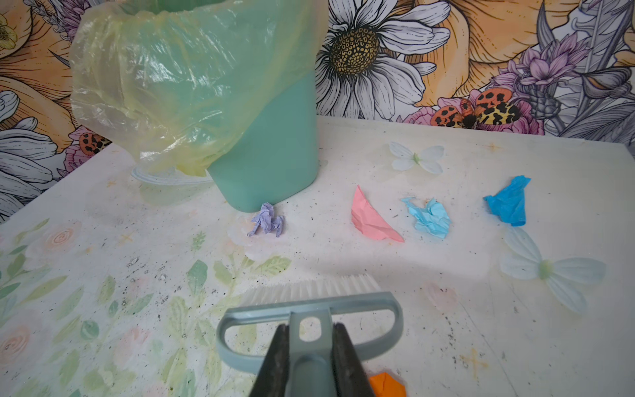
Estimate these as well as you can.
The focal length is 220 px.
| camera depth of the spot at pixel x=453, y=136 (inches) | 18.0 |
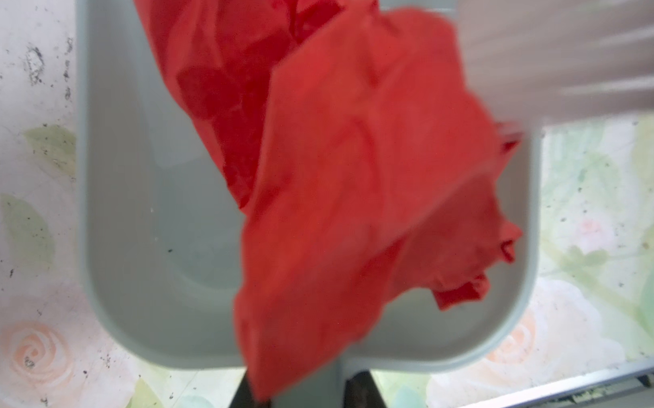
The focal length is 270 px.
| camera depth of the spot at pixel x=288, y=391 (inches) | 2.4 |
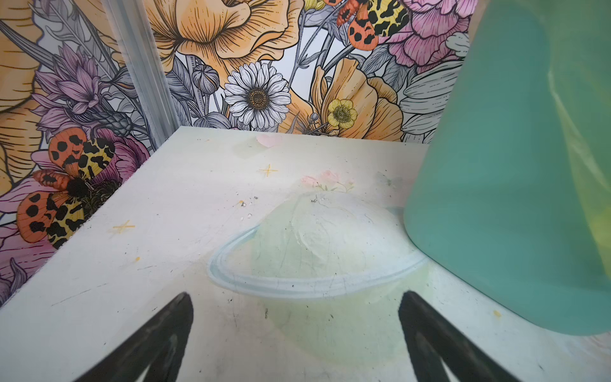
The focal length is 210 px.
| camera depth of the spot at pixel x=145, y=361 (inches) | 2.6 |
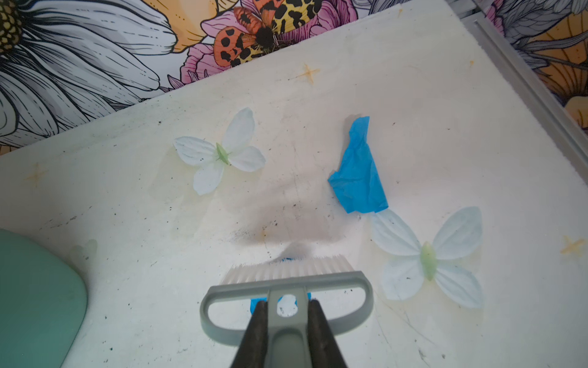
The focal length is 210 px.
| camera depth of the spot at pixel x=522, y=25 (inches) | 11.1 |
